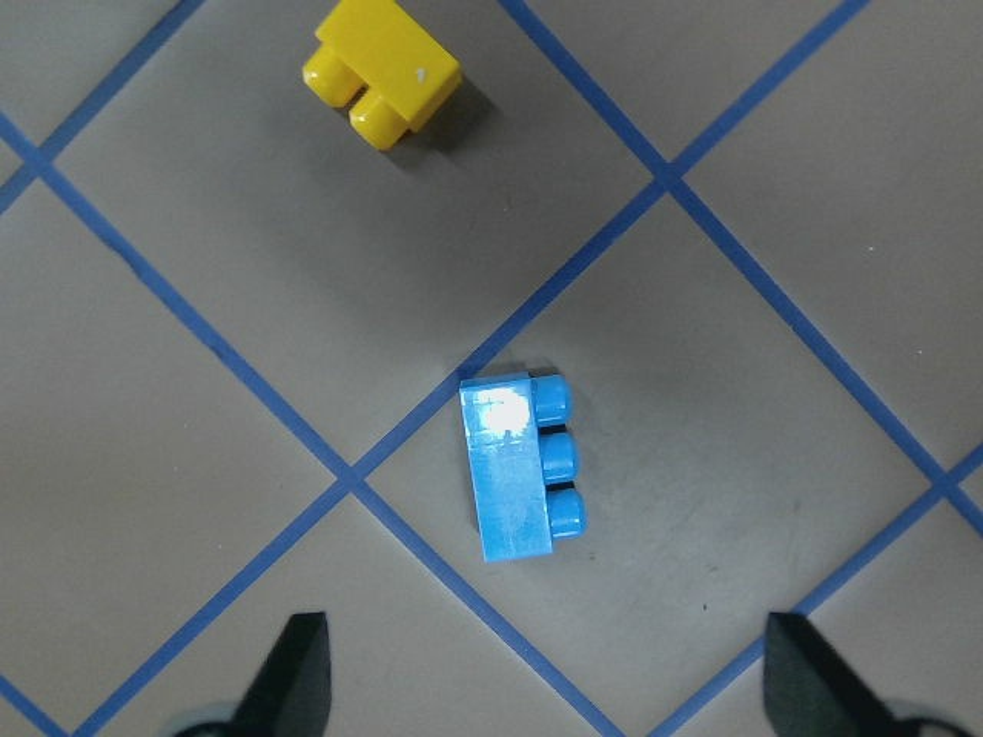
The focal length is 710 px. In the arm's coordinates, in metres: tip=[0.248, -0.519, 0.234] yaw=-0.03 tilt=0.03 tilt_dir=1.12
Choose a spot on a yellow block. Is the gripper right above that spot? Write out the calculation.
Yellow block: pixel (377, 49)
Spot straight below the gripper: (518, 451)
Gap right in the image ≈ -0.065 m
Gap up in the image ≈ 0.198 m
Image right, in the arm's axes = (cos(yaw), sin(yaw)) = (cos(-0.03), sin(-0.03)) = (1.000, -0.030)
Image up, in the arm's axes = (-sin(yaw), cos(yaw)) = (0.030, 1.000)
Move = gap right * image right + gap up * image up = -0.065 * (1.000, -0.030) + 0.198 * (0.030, 1.000) = (-0.059, 0.200) m
Target = tip + move = (0.248, -0.519) + (-0.059, 0.200) = (0.189, -0.319) m
Distance to move = sqrt((-0.059)^2 + 0.200^2) = 0.209 m
Lined up (within 0.02 m)? 0.209 >= 0.02, so no
